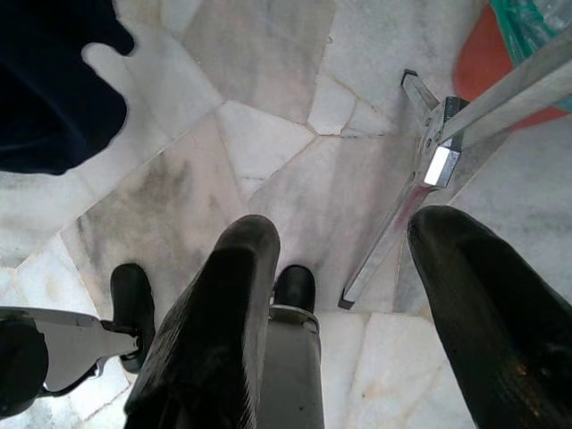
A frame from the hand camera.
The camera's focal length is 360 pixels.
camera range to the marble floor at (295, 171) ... 62 cm
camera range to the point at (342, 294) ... 62 cm
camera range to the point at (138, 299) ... 60 cm
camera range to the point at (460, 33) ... 60 cm
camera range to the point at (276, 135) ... 62 cm
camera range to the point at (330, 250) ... 62 cm
